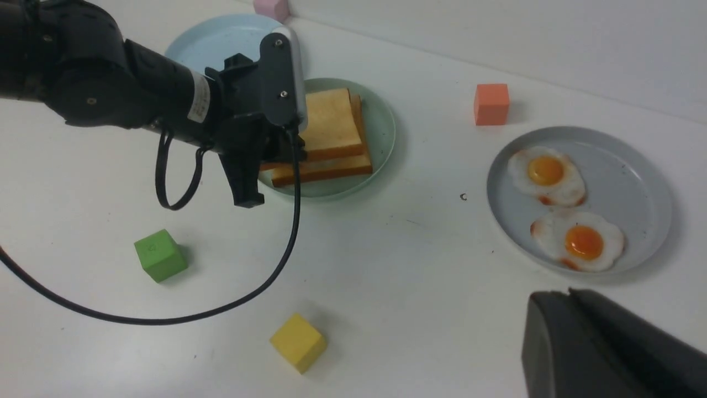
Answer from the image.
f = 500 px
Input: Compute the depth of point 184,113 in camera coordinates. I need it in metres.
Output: 0.385 m
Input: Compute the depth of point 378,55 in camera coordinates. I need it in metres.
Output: 0.697 m
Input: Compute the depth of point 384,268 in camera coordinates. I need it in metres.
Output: 0.524 m
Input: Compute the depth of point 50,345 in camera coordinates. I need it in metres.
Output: 0.502 m
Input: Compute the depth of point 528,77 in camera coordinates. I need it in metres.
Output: 0.656 m
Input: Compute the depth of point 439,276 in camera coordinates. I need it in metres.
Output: 0.516 m
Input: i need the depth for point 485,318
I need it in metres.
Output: 0.490 m
